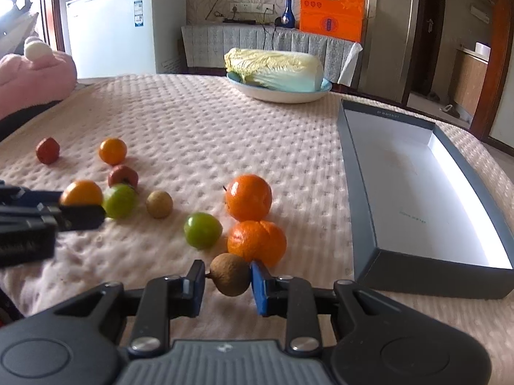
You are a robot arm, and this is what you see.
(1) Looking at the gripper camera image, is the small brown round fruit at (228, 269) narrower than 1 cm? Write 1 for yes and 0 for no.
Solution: 0
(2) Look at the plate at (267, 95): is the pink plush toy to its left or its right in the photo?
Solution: left
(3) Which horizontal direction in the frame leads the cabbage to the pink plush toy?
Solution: left
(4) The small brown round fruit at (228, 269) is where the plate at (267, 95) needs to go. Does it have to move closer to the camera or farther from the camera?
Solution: closer
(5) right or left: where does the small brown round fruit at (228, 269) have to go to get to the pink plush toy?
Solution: left
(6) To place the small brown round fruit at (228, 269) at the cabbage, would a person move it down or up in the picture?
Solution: up
